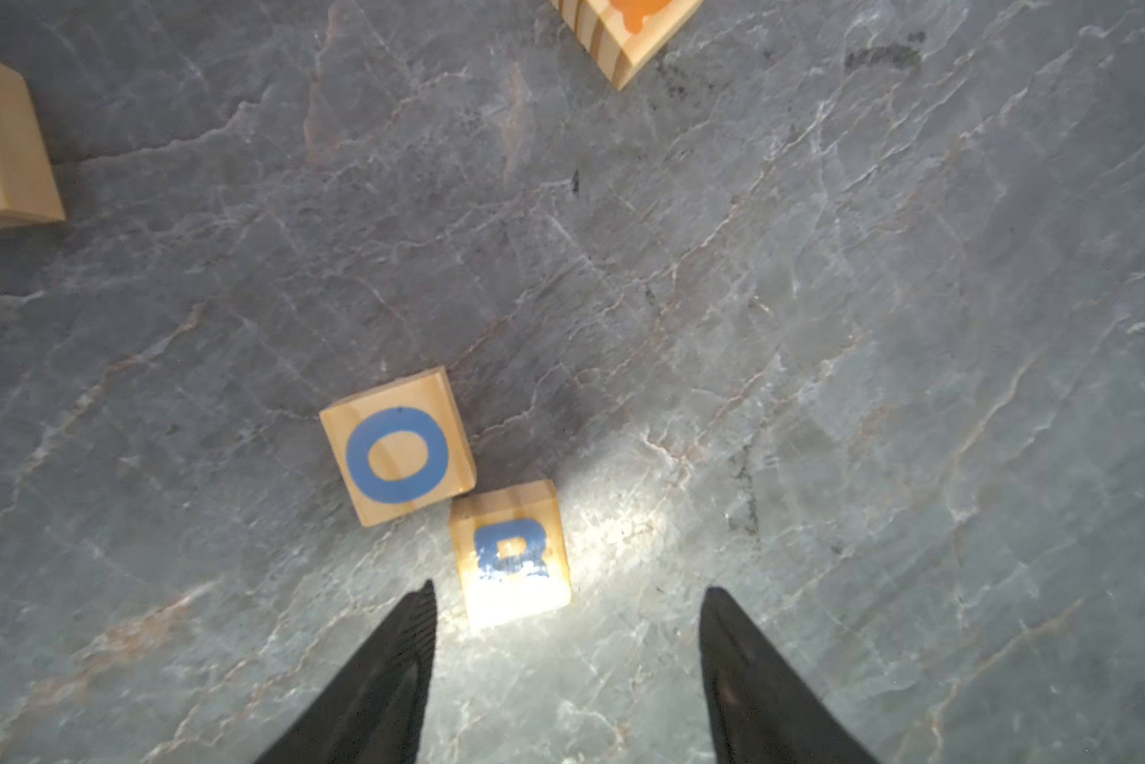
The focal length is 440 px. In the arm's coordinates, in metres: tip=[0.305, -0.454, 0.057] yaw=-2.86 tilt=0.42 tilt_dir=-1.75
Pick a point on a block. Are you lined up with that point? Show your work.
Block: pixel (505, 525)
Where the gripper would land: (538, 561)
Offset right in the picture ≈ -0.009 m
Offset up in the picture ≈ 0.010 m
Picture right, in the arm's axes = (cos(yaw), sin(yaw)) = (cos(-2.86), sin(-2.86)) = (-0.961, -0.278)
Picture up, in the arm's axes = (-sin(yaw), cos(yaw)) = (0.278, -0.961)
Move = offset right × picture right + offset up × picture up = -0.009 × (-0.961, -0.278) + 0.010 × (0.278, -0.961) = (0.011, -0.007) m
Goal = tip + move = (0.305, -0.454) + (0.011, -0.007) = (0.316, -0.461) m
Distance to move = √(0.011² + (-0.007)²) = 0.013 m
Lined up (within 0.02 m)? 0.013 < 0.02, so yes
